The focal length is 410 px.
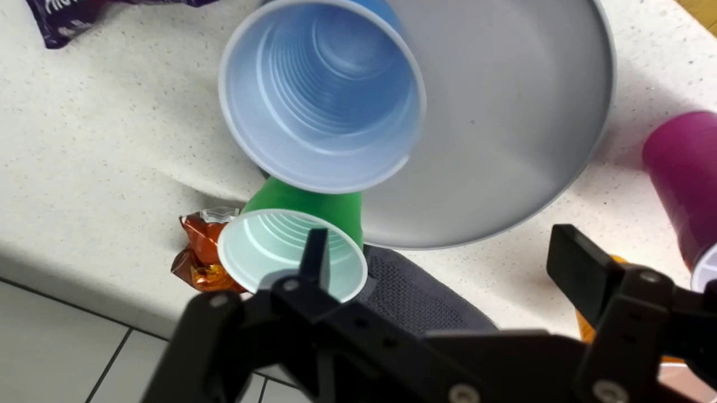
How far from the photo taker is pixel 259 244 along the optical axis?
289mm

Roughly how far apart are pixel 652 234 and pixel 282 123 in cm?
34.2

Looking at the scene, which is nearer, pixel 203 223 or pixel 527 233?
pixel 203 223

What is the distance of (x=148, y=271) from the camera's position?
476 millimetres

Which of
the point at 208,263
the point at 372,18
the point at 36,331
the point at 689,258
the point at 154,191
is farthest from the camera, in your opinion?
the point at 36,331

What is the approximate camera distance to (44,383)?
47.6cm

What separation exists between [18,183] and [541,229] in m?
0.504

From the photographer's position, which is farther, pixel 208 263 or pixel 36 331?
pixel 36 331

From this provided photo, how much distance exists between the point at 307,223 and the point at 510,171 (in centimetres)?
16.8

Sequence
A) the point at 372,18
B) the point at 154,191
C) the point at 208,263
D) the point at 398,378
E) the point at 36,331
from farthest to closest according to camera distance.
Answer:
the point at 36,331 → the point at 154,191 → the point at 208,263 → the point at 372,18 → the point at 398,378

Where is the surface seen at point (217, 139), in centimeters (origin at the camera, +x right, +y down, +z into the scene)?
(-12.2, -4.9, 34.5)

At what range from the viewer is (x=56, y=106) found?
339 millimetres

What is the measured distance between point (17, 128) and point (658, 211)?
1.833 ft

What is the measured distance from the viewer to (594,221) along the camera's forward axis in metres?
0.362

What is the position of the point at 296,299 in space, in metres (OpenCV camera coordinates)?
(-0.017, 0.026, 0.104)

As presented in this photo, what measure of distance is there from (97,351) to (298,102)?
48.1 cm

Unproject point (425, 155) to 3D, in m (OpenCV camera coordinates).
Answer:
(0.051, -0.033, 0.330)

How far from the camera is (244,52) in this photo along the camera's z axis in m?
0.183

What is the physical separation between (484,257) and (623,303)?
32.2 cm

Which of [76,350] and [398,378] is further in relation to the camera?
[76,350]

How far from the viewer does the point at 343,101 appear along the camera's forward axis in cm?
26.5

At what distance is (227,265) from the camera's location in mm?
259

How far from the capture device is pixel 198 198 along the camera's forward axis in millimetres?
392
